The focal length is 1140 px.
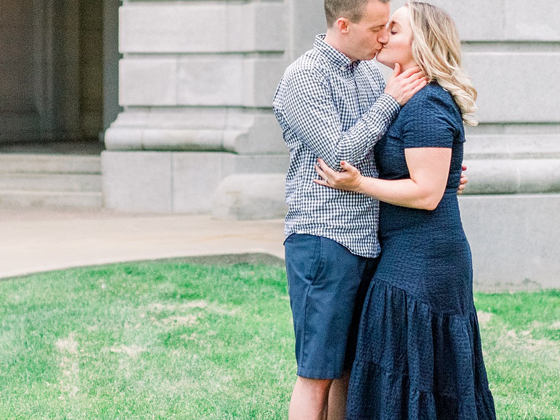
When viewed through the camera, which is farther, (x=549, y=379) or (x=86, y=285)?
(x=86, y=285)

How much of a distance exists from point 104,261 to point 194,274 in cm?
83

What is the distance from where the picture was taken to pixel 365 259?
3.78 m

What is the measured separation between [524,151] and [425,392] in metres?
4.36

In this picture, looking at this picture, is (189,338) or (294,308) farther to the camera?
(189,338)

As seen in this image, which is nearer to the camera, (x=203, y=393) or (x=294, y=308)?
(x=294, y=308)

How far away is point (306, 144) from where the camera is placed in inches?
147

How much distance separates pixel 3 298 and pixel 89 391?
2083 millimetres

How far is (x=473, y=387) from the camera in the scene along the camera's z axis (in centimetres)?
379

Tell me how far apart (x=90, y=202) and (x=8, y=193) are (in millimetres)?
965

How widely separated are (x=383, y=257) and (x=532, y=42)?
4.46 meters

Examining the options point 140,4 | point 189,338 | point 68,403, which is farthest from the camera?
point 140,4

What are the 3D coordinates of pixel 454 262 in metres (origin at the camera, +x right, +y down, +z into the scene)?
(0.55, 0.16, 3.75)

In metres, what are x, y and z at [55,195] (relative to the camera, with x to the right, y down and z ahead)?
(-2.50, -0.15, 12.60)

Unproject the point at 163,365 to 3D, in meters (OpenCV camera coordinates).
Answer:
(-0.57, 0.75, 5.58)

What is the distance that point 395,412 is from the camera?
12.2 ft

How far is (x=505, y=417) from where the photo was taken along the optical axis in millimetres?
4934

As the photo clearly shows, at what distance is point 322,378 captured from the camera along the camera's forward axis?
12.4 feet

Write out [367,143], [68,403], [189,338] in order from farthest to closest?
[189,338] > [68,403] > [367,143]

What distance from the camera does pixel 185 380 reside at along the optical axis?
17.5ft

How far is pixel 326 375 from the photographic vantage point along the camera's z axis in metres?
3.78

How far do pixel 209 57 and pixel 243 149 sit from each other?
1144 millimetres

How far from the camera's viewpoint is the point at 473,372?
12.5ft
